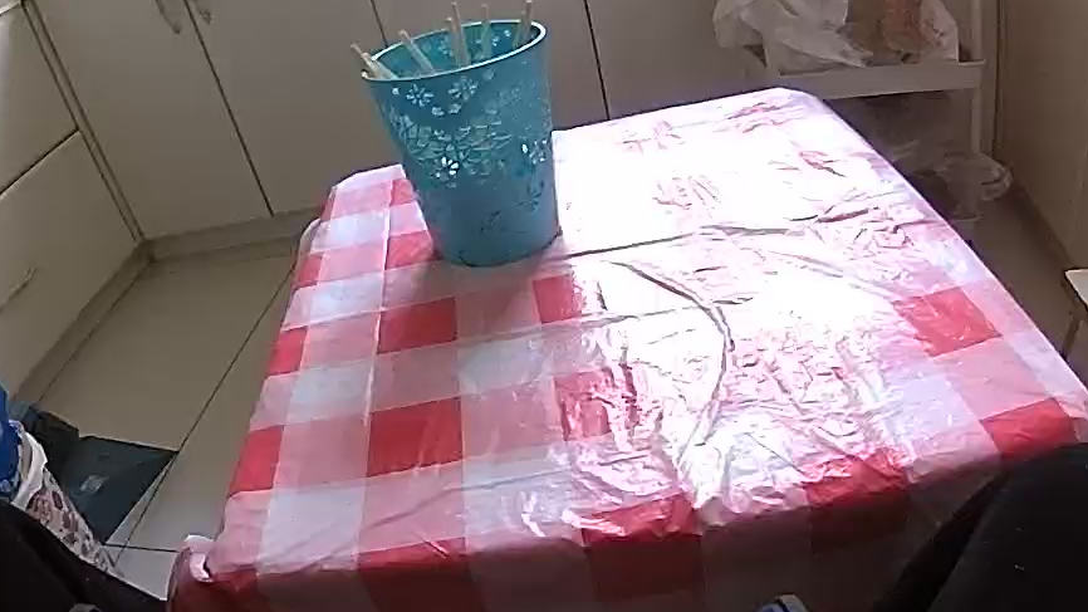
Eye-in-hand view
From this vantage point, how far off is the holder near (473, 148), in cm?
50.9 cm
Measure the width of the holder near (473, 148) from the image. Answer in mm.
110 mm
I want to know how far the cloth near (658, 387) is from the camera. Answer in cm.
42.9 cm
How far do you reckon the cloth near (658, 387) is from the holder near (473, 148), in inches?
8.2 in
